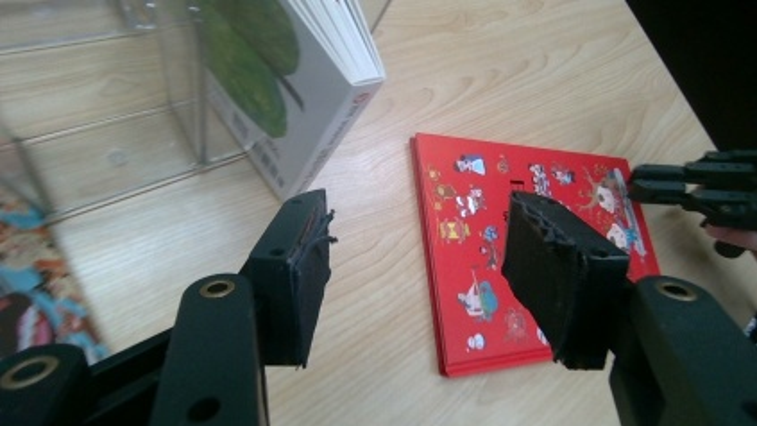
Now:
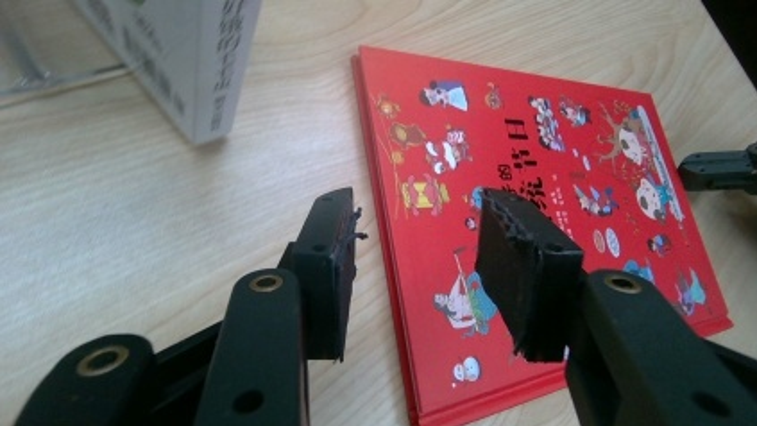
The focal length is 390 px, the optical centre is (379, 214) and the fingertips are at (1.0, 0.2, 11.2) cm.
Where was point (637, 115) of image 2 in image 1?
[614, 175]
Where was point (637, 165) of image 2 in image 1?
[610, 213]
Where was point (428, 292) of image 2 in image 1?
[454, 292]
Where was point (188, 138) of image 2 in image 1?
[281, 198]
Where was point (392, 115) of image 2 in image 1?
[436, 178]
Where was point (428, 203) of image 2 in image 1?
[456, 235]
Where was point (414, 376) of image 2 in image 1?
[443, 341]
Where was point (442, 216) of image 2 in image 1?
[465, 244]
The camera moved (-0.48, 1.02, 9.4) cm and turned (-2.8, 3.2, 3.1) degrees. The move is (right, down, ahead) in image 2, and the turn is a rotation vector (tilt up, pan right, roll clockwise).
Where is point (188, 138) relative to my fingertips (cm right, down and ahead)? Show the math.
Same point in image 1: (281, 198)
Lens distortion: small
Without the rotation = (281, 198) rotated by (2.8, -3.2, -3.1) degrees = (256, 184)
Parallax in x = 256 - 188 = 68 px
Pixels from centre = 256 - 379 = -123 px
Depth = (focal length · move right - pixels from centre · move ahead) / parallax = (390 · (-0.48) - (-123) · 9.4) / 68 = (-187.2 - (-1156.2)) / 68 = 969 / 68 = 14.2 cm
Right of the camera = (x - centre x) · depth / focal length = (188 - 379) · 14.2 / 390 = -7.0 cm
Down from the camera = (y - centre y) · depth / focal length = (138 - 214) · 14.2 / 390 = -2.8 cm
Offset = (right, down, depth) - fingertips = (-7.0, -2.8, 14.2) - (1.0, 0.2, 11.2) = (-8.0, -3.0, 3.0) cm
If I closed now, would that point be between the fingertips? no
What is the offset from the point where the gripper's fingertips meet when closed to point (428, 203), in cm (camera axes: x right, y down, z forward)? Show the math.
Same point in image 1: (456, 235)
Lens distortion: small
Without the rotation = (456, 235) rotated by (2.8, -3.2, -3.1) degrees = (434, 212)
Parallax in y = 212 - 203 = 9 px, too small to triangulate
Depth ≈ 18.4 cm
Right of the camera = (x - centre x) · depth / focal length = (428 - 379) · 18.4 / 390 = 2.3 cm
Down from the camera = (y - centre y) · depth / focal length = (203 - 214) · 18.4 / 390 = -0.5 cm
Offset = (right, down, depth) - fingertips = (2.3, -0.5, 18.4) - (1.0, 0.2, 11.2) = (1.3, -0.7, 7.2) cm
If I closed now, would that point be between the fingertips? no
